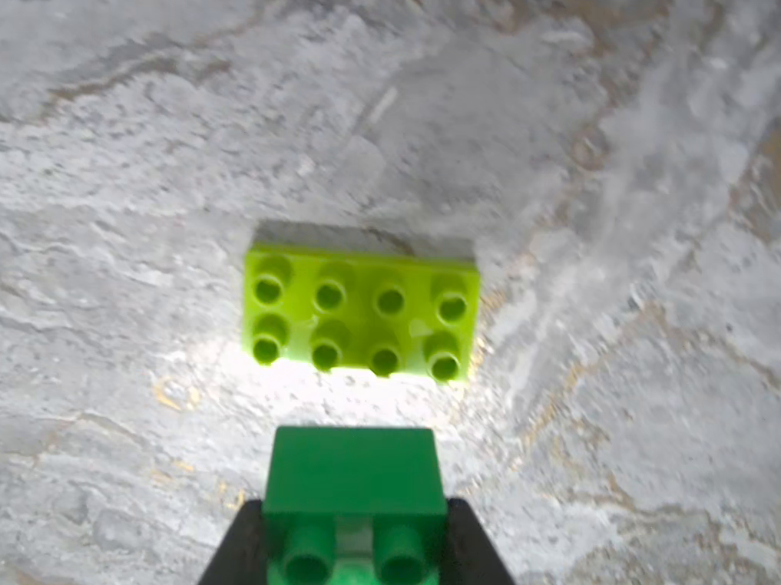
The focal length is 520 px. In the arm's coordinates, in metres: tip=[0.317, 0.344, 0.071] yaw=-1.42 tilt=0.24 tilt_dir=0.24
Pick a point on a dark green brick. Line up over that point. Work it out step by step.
Dark green brick: at (355, 474)
Spot straight below the gripper: (362, 531)
Offset right in the image ≈ -0.001 m
Offset up in the image ≈ 0.012 m
Image right, in the arm's axes = (cos(yaw), sin(yaw)) = (cos(-1.42), sin(-1.42)) = (0.150, -0.989)
Image up, in the arm's axes = (-sin(yaw), cos(yaw)) = (0.989, 0.150)
Move = offset right · image right + offset up · image up = -0.001 · (0.150, -0.989) + 0.012 · (0.989, 0.150) = (0.012, 0.003) m
Goal = tip + move = (0.317, 0.344) + (0.012, 0.003) = (0.329, 0.347) m
Length of the move = √(0.012² + 0.003²) = 0.012 m
Already lined up (within 0.02 m)? 0.012 < 0.02, so yes
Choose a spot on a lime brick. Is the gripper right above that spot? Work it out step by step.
Lime brick: at (362, 310)
Spot straight below the gripper: (362, 531)
Offset right in the image ≈ -0.002 m
Offset up in the image ≈ 0.022 m
Image right, in the arm's axes = (cos(yaw), sin(yaw)) = (cos(-1.42), sin(-1.42)) = (0.150, -0.989)
Image up, in the arm's axes = (-sin(yaw), cos(yaw)) = (0.989, 0.150)
Move = offset right · image right + offset up · image up = -0.002 · (0.150, -0.989) + 0.022 · (0.989, 0.150) = (0.021, 0.005) m
Goal = tip + move = (0.317, 0.344) + (0.021, 0.005) = (0.338, 0.349) m
Length of the move = √(0.021² + 0.005²) = 0.022 m
Lined up (within 0.02 m)? 0.022 ≥ 0.02, so no
